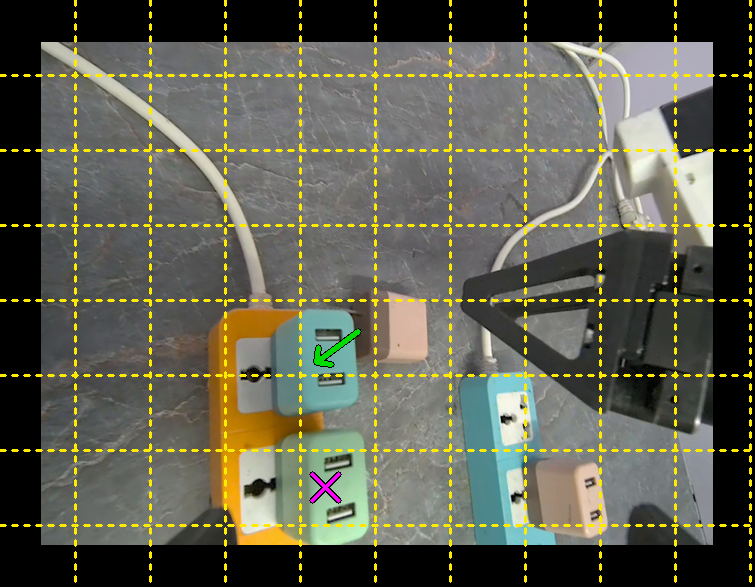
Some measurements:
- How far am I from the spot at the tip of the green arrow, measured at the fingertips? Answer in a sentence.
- The straight-line distance between the gripper tips and the spot at the tip of the green arrow is 90 millimetres.
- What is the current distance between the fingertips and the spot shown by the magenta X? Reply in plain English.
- Distance from the fingertips to the spot shown by the magenta X: 76 millimetres.
